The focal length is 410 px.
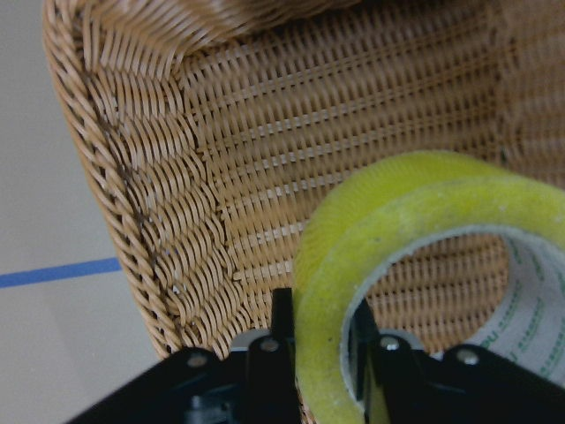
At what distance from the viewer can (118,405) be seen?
88 mm

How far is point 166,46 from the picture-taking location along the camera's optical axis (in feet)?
0.704

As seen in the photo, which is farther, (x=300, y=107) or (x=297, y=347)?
(x=300, y=107)

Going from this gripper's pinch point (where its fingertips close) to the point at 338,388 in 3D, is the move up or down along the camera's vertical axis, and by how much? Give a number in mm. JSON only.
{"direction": "down", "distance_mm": 18}

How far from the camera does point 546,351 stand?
15.4 cm

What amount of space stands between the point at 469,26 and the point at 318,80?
83 mm

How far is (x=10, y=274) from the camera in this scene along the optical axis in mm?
278

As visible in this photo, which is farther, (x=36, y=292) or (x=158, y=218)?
(x=36, y=292)

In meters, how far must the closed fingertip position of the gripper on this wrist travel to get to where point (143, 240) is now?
0.098

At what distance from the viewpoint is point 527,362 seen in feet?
0.517

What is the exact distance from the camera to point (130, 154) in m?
0.200

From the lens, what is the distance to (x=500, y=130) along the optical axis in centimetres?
23.1

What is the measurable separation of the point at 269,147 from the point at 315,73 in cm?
4.8

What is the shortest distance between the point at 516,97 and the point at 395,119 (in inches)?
2.51

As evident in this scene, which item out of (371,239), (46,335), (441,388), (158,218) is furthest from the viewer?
(46,335)

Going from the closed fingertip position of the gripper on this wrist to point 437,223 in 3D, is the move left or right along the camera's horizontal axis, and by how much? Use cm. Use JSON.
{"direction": "right", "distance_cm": 3.0}

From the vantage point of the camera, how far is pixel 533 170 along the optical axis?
0.225 m

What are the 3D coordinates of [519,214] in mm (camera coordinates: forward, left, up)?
(116, -65, -1)

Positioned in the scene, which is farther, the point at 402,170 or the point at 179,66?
the point at 179,66

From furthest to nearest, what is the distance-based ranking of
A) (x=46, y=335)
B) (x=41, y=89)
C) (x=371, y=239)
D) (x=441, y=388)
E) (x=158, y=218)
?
(x=46, y=335) > (x=41, y=89) > (x=158, y=218) > (x=371, y=239) > (x=441, y=388)

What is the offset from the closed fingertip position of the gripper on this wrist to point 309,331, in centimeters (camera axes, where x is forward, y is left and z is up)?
(-3.3, 0.5, 0.2)

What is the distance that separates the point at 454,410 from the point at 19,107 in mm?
267

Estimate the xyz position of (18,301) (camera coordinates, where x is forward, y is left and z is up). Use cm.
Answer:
(28.4, 18.7, -6.3)

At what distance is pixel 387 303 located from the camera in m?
0.263

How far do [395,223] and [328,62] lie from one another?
0.453ft

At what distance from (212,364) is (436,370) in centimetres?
5.7

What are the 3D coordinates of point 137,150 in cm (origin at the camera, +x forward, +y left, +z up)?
(20.4, 7.5, 3.0)
